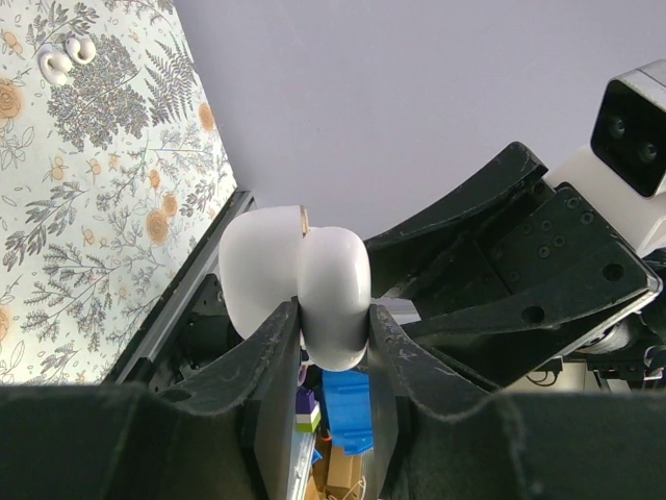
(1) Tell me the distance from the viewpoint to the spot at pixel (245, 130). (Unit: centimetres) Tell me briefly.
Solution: The camera is separated from the spot at pixel (245, 130) by 72.2 centimetres.
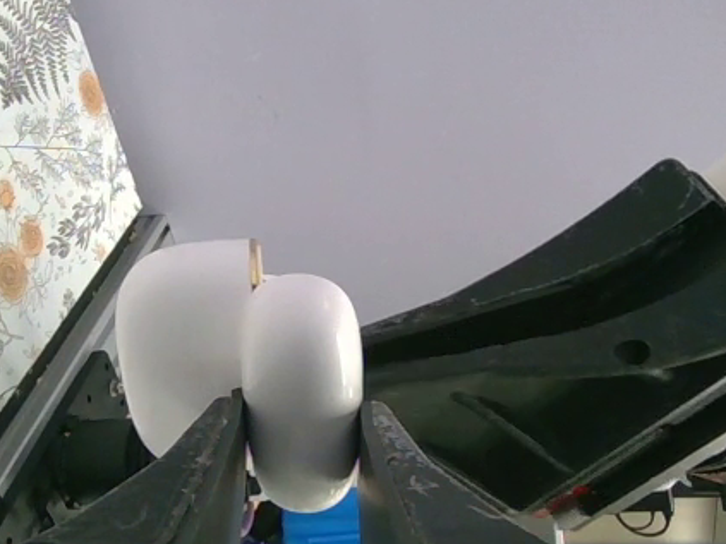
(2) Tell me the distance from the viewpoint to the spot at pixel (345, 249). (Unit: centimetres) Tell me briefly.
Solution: The camera is separated from the spot at pixel (345, 249) by 79.4 centimetres.
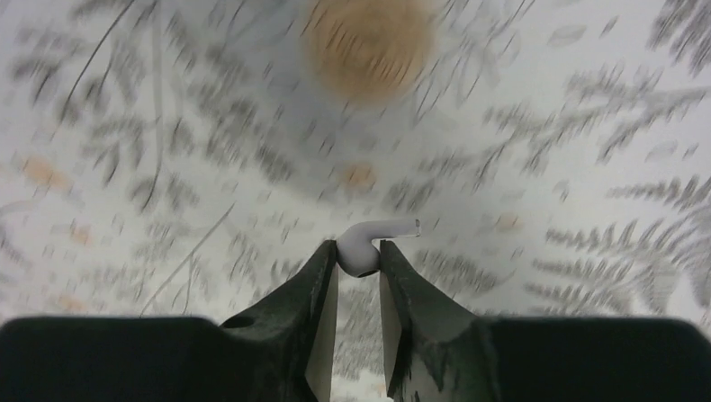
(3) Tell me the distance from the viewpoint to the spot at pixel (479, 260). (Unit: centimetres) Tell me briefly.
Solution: The camera is separated from the spot at pixel (479, 260) by 18.1 centimetres.
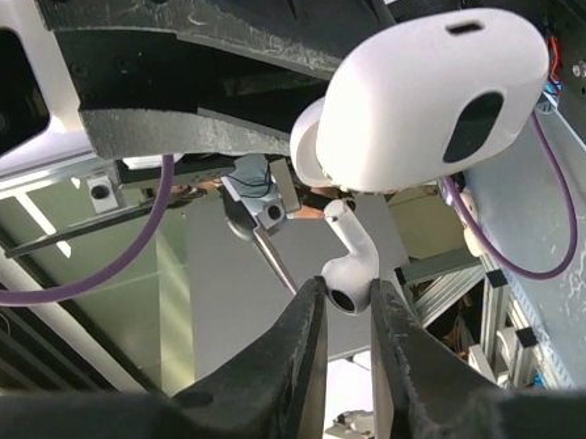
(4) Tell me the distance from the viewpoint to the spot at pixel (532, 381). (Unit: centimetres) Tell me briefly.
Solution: The camera is separated from the spot at pixel (532, 381) by 86.6 centimetres.
